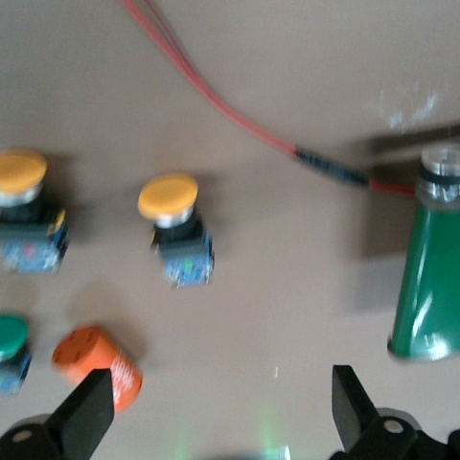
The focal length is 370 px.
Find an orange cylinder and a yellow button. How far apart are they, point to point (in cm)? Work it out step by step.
Orange cylinder: pixel (86, 350), depth ≈ 32.1 cm
Yellow button: pixel (11, 172), depth ≈ 22.1 cm
Offset across the image ≈ 13.8 cm
Depth offset = 32.1 - 22.1 = 10.0 cm
Total distance = √(offset across the image² + depth offset²) = √(13.8² + 10.0²) = 17.0 cm
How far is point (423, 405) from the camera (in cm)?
50.8
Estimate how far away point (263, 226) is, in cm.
29.2
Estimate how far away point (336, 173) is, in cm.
26.4
